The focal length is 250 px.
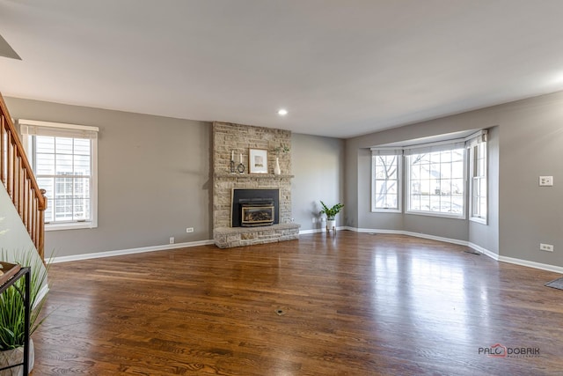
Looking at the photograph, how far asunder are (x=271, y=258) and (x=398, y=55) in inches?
134

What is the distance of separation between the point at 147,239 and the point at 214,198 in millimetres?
1462

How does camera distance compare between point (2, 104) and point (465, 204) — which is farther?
point (465, 204)

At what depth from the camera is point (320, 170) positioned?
22.4 ft

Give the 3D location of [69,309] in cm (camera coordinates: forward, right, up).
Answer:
(251, -211, -121)

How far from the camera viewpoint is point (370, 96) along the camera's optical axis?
149 inches

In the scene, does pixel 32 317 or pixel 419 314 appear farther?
pixel 419 314

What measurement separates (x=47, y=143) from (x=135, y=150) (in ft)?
4.00

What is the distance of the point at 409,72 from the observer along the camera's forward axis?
298 cm

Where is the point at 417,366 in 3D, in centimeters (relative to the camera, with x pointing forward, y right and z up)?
(173, 93, -122)

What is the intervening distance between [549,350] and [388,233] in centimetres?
461

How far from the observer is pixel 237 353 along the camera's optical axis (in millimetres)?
1863

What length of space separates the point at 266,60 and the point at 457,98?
308 centimetres

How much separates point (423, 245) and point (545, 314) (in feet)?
9.32

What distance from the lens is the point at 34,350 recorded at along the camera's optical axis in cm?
187

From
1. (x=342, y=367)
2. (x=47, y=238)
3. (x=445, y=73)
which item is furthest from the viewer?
(x=47, y=238)

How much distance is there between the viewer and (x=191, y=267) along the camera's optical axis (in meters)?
3.85

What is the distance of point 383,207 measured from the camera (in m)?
6.72

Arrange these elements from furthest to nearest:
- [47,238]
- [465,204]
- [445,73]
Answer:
1. [465,204]
2. [47,238]
3. [445,73]

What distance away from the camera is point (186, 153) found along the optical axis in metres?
5.15

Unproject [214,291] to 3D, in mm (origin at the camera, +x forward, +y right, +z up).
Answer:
(2951, -787, -1215)

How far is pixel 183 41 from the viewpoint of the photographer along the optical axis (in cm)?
237

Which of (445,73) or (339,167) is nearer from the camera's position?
(445,73)
